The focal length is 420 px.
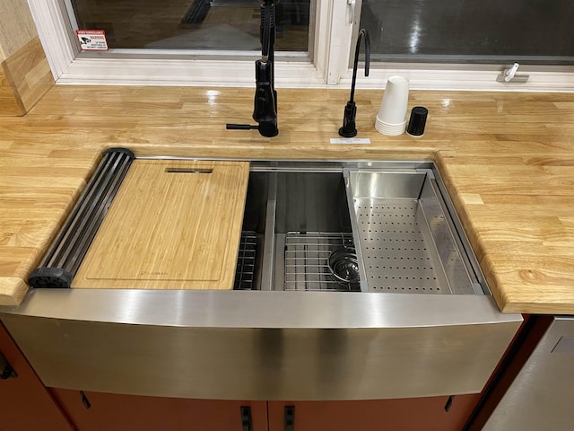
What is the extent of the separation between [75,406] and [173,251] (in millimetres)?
509

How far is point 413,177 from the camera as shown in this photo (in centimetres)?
123

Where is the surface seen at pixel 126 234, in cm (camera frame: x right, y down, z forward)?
(-37, 4, 95)

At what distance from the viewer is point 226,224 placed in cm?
98

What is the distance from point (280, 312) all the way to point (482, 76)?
1.22 metres

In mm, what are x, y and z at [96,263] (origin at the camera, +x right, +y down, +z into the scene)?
(-402, 101, 876)

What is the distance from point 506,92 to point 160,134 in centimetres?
121

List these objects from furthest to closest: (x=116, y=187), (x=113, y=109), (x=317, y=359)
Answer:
(x=113, y=109) → (x=116, y=187) → (x=317, y=359)

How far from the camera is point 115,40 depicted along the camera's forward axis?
151cm

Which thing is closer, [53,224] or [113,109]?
[53,224]

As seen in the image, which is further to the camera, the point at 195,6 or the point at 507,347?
the point at 195,6

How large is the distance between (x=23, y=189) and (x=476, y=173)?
3.73 ft

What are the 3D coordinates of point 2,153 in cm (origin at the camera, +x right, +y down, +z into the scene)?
(-77, -17, 113)

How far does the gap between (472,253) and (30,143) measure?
1197 millimetres

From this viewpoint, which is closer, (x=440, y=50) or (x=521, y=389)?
(x=521, y=389)

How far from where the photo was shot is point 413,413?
40.5 inches

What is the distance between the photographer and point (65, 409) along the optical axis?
1070mm

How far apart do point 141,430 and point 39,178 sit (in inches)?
27.7

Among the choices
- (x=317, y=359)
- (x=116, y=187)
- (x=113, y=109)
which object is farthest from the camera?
(x=113, y=109)

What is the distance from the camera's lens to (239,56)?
1.50 metres

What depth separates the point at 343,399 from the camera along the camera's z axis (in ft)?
3.02

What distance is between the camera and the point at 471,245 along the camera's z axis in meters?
0.94

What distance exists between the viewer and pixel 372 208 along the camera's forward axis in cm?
130
